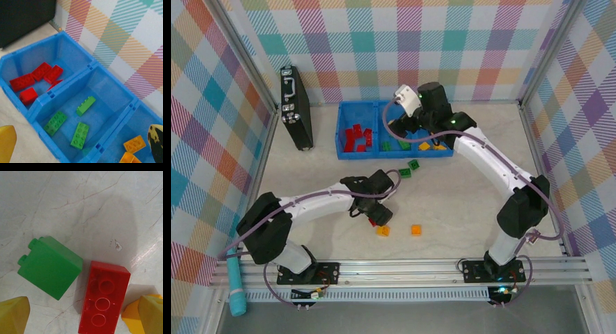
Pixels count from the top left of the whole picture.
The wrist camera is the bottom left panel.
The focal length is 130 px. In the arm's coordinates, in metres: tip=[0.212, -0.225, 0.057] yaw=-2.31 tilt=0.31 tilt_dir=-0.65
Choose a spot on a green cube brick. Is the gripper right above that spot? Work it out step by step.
Green cube brick: at (50, 266)
Spot straight below the gripper: (83, 290)
Offset right in the picture: about -0.024 m
Offset up in the picture: about 0.025 m
Picture right, in the arm's axes = (cos(yaw), sin(yaw)) = (cos(-2.31), sin(-2.31)) = (-0.674, -0.739)
Picture up, in the arm's axes = (-sin(yaw), cos(yaw)) = (0.739, -0.674)
Move = offset right * picture right + offset up * picture up = -0.024 * (-0.674, -0.739) + 0.025 * (0.739, -0.674) = (0.035, 0.001) m
Goal = tip + move = (0.212, -0.225) + (0.035, 0.001) = (0.247, -0.224) m
Distance to move = sqrt(0.035^2 + 0.001^2) = 0.035 m
Lined up (within 0.02 m)? 0.035 >= 0.02, so no
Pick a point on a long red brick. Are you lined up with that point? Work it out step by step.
Long red brick: at (104, 301)
Spot straight below the gripper: (83, 290)
Offset right in the picture: about 0.017 m
Offset up in the picture: about -0.010 m
Picture right, in the arm's axes = (cos(yaw), sin(yaw)) = (cos(-2.31), sin(-2.31)) = (-0.674, -0.739)
Picture up, in the arm's axes = (-sin(yaw), cos(yaw)) = (0.739, -0.674)
Move = offset right * picture right + offset up * picture up = 0.017 * (-0.674, -0.739) + (-0.010) * (0.739, -0.674) = (-0.019, -0.006) m
Goal = tip + move = (0.212, -0.225) + (-0.019, -0.006) = (0.193, -0.231) m
Distance to move = sqrt((-0.019)^2 + (-0.006)^2) = 0.01992 m
Lined up (within 0.02 m)? 0.01992 < 0.02, so yes
